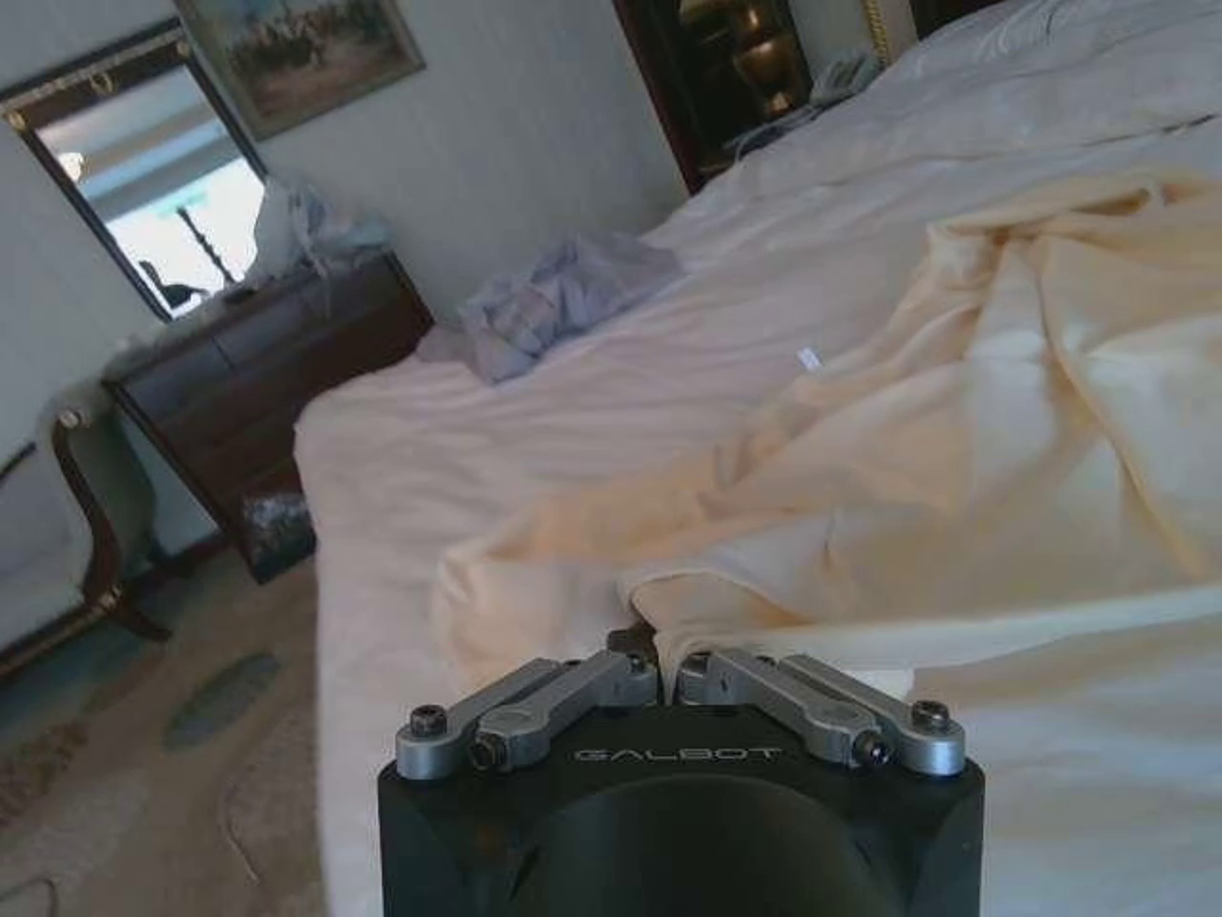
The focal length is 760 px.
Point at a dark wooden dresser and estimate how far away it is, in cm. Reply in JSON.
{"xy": [218, 396], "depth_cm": 283.6}
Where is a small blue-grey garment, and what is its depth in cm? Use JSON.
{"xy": [592, 277], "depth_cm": 125.3}
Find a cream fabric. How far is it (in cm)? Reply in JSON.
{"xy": [986, 486], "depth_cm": 42.6}
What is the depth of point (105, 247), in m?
2.954
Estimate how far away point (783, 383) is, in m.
0.717
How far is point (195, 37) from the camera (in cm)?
295.2
